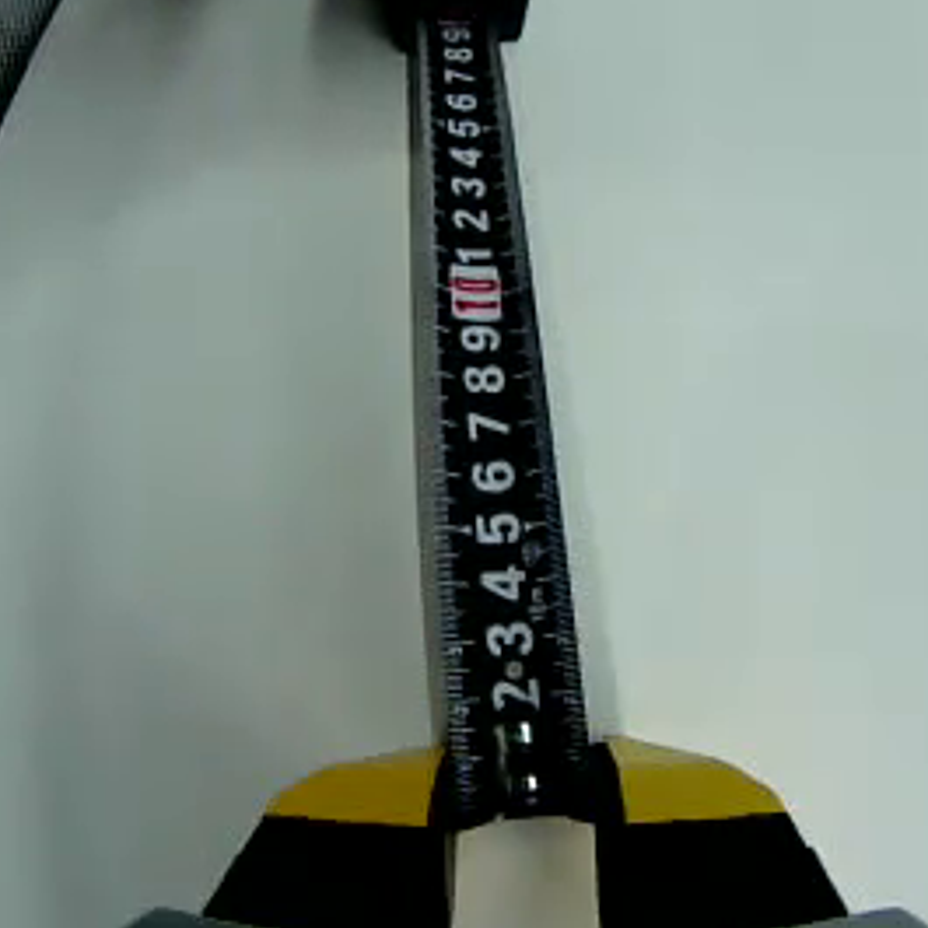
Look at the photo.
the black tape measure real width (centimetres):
2
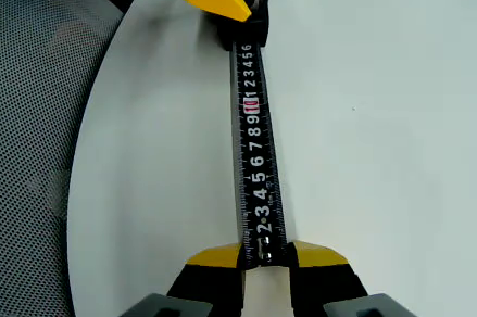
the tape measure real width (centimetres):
2
